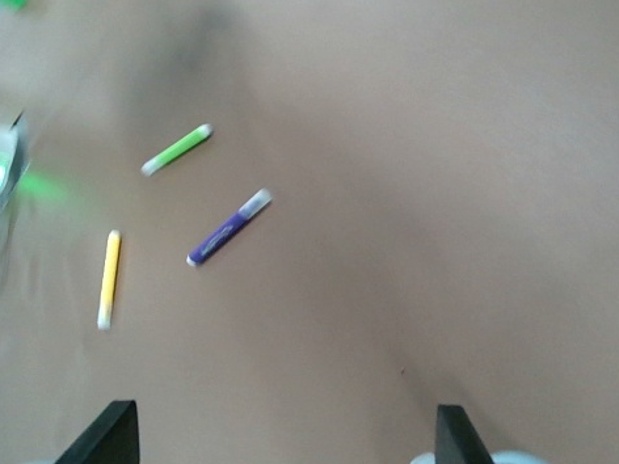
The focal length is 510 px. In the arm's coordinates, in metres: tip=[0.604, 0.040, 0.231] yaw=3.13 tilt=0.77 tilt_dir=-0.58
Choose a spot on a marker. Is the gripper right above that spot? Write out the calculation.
Marker: at (257, 203)
Going straight down, the gripper lands at: (523, 389)
Offset right in the picture ≈ -0.257 m
Offset up in the picture ≈ 0.186 m
Picture right, in the arm's axes = (cos(yaw), sin(yaw)) = (cos(3.13), sin(3.13)) = (-1.000, 0.012)
Picture up, in the arm's axes = (-sin(yaw), cos(yaw)) = (-0.012, -1.000)
Move = offset right · picture right + offset up · picture up = -0.257 · (-1.000, 0.012) + 0.186 · (-0.012, -1.000) = (0.255, -0.189) m
Target = tip + move = (0.604, 0.040) + (0.255, -0.189) = (0.859, -0.149) m
Distance to move = √(0.255² + (-0.189)²) = 0.317 m
Lined up (within 0.02 m)? 0.317 ≥ 0.02, so no
